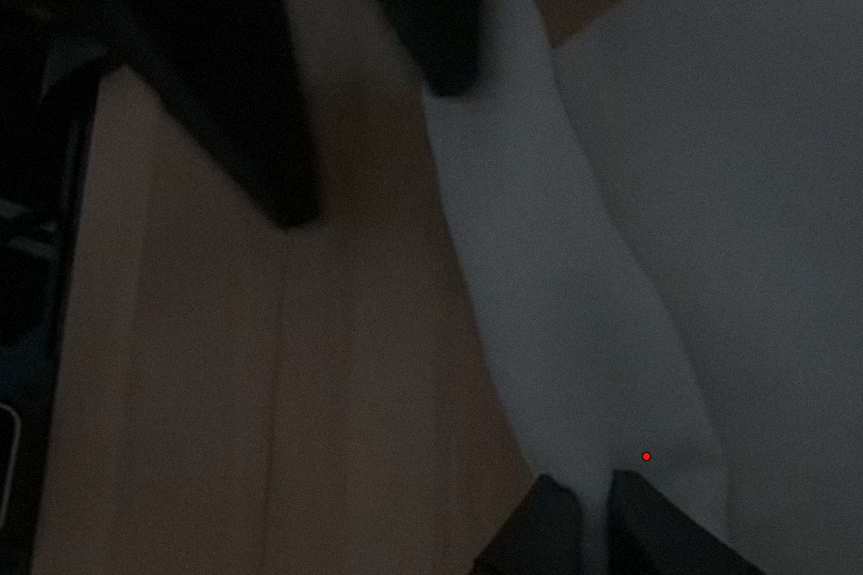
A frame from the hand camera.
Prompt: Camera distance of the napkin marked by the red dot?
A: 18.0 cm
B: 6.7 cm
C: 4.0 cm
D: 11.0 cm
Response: D

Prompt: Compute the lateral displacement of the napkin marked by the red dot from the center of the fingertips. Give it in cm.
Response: Right 0.7 cm.

